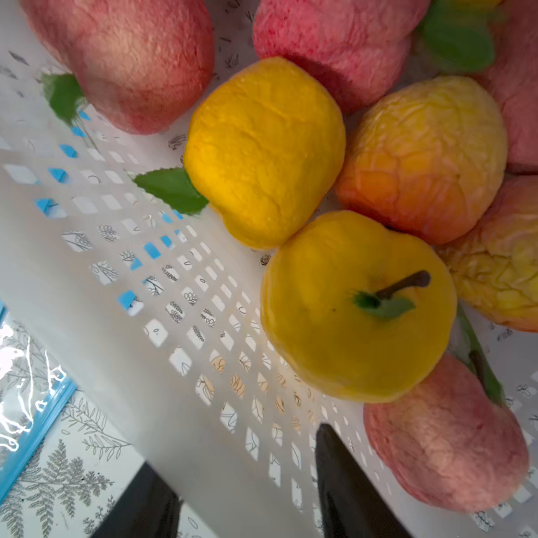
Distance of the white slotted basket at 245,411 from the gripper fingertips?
16 mm
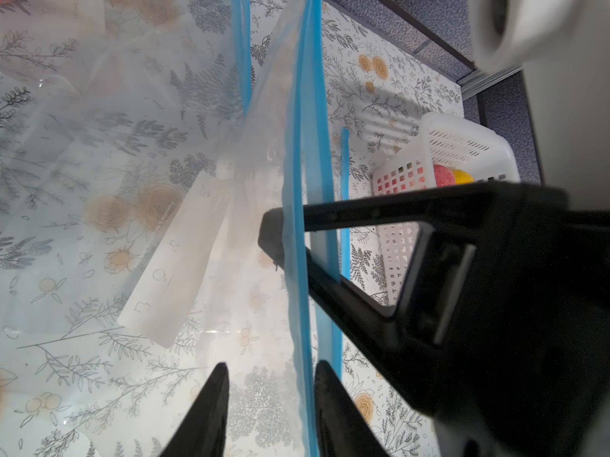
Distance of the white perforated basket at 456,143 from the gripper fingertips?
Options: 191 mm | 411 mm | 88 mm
411 mm
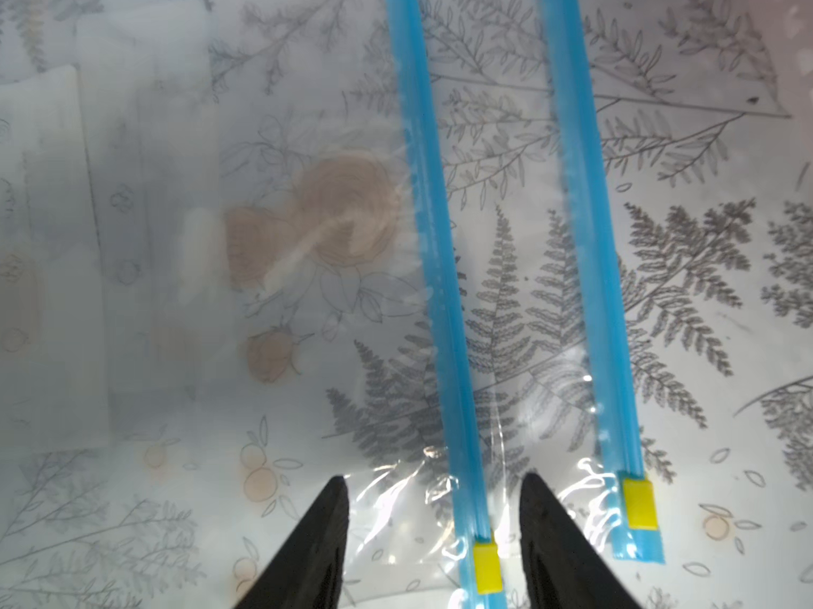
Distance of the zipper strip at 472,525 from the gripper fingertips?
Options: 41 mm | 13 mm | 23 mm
41 mm
